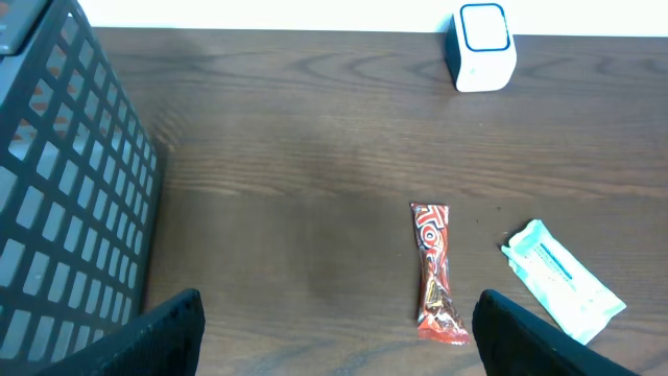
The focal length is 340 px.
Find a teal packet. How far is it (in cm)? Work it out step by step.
Location: (578, 301)
Edge pixels: (539, 301), (578, 262)
Span in pixels = sqrt((578 - 539)^2 + (301 - 262)^2) = 55 px
Real span ≈ 6.3 cm
Depth = focal length * real span / span in pixels = 340 * 6.3 / 55 = 38.9 cm
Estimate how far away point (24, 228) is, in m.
0.21
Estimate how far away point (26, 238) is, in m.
0.21
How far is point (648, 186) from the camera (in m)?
0.47
